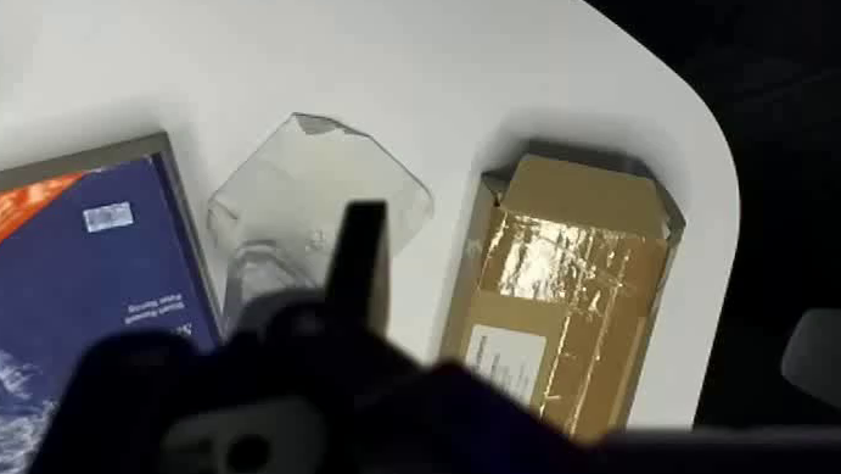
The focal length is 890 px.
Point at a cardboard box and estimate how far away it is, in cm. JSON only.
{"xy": [573, 230], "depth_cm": 59.4}
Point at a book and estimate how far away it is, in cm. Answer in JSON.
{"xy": [16, 263], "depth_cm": 53.0}
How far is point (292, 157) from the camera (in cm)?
59.4
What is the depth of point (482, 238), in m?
0.599
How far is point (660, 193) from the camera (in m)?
0.620
